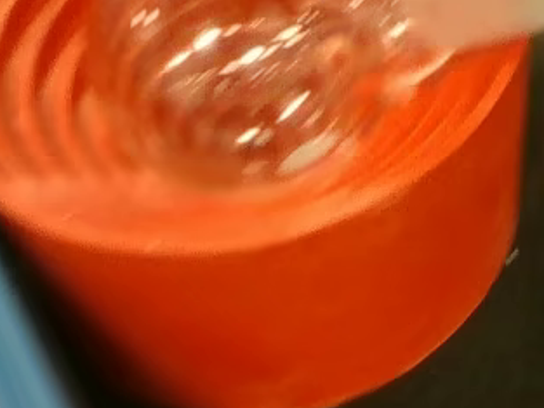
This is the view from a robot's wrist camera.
Q: What's the range from the camera to the red ribbed stand at <259, 292> in cm? Digits only.
A: 14.8
Q: What distance is the spot at pixel <421, 254> from the camera at in cm? Digits only.
A: 15.6
Q: Can you tell how far the spot at pixel <445, 315> is from the camera in cm? Digits only.
A: 17.4
